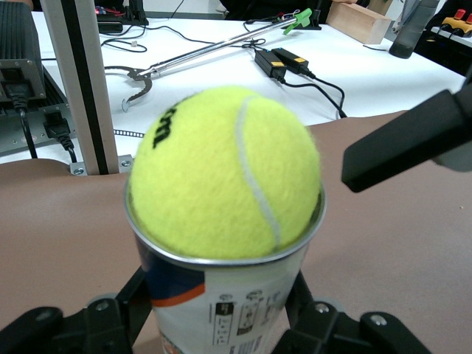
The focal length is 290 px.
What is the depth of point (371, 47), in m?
1.045
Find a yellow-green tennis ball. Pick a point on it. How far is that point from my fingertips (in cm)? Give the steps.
Where the fingertips would meet: at (220, 288), depth ≈ 16.4 cm
Yellow-green tennis ball: at (225, 184), depth ≈ 8.5 cm
Forward = object depth − fingertip depth = 8.5 − 16.4 = -7.9 cm
Right of the fingertips ≈ 0.6 cm
Down from the fingertips ≈ -6.1 cm
Straight-line distance = √(forward² + right² + down²) = √((-7.9)² + 0.6² + (-6.1)²) = 10.0 cm
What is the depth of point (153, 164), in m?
0.090
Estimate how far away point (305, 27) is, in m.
1.094
